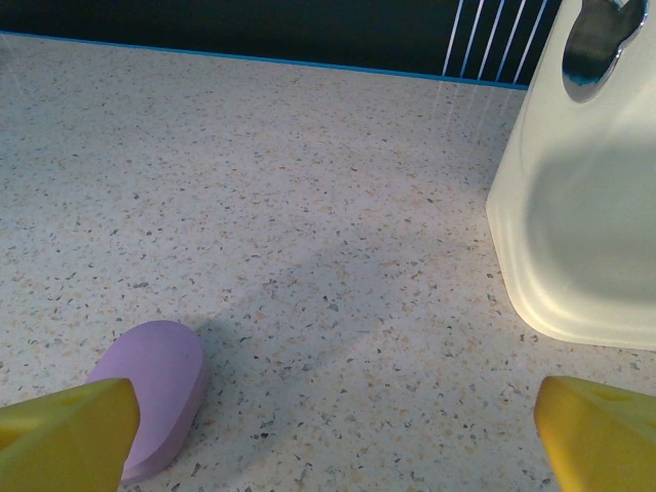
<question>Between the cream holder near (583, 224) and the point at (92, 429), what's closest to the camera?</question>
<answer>point at (92, 429)</answer>
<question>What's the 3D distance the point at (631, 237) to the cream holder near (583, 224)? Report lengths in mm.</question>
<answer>16</answer>
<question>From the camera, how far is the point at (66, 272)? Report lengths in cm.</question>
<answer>21.3</answer>
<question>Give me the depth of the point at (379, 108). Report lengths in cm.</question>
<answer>34.7</answer>
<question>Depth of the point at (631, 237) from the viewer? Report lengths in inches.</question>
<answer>5.7</answer>
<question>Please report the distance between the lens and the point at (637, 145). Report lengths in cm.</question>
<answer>12.8</answer>
